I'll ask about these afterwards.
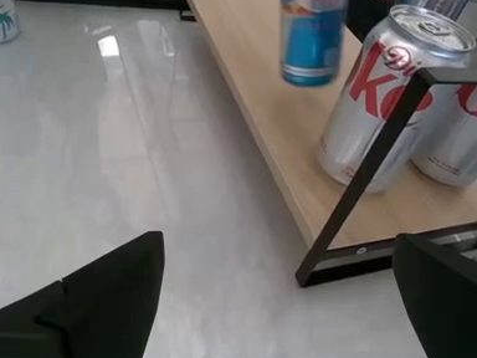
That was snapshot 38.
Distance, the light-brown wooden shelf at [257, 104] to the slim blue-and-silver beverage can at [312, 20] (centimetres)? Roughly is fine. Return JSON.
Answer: {"estimate_cm": 9}
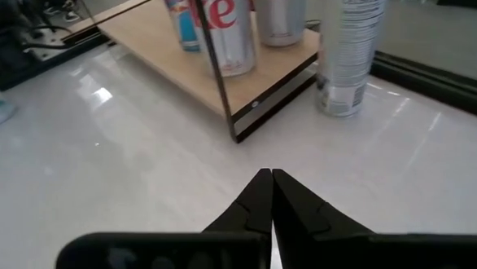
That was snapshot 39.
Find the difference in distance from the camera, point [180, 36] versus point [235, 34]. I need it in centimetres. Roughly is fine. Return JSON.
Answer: {"estimate_cm": 9}
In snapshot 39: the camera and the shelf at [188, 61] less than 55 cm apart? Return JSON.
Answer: {"estimate": true}
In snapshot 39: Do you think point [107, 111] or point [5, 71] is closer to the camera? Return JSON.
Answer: {"estimate": "point [107, 111]"}
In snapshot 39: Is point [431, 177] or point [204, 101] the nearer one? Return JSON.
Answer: {"estimate": "point [431, 177]"}
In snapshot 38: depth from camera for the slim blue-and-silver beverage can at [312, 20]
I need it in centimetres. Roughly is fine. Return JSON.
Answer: {"estimate_cm": 32}
